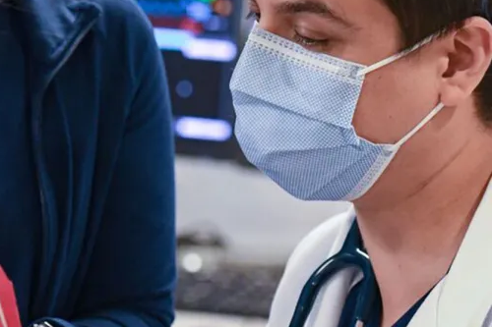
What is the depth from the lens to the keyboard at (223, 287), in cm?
198.7
